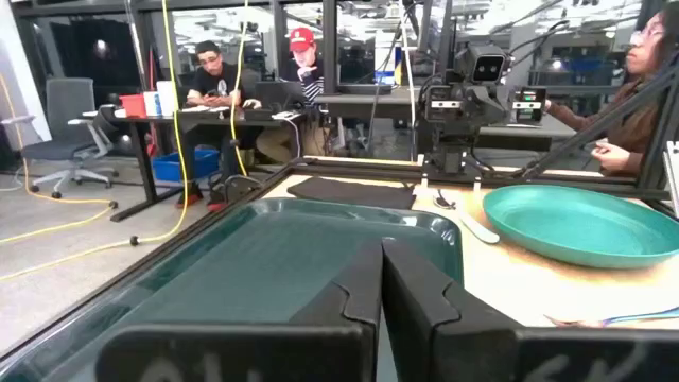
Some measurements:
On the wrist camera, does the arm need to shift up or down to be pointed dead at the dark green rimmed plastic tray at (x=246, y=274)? down
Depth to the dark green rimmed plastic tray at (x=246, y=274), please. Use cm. ~43.3 cm
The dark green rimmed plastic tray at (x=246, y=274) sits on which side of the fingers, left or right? left
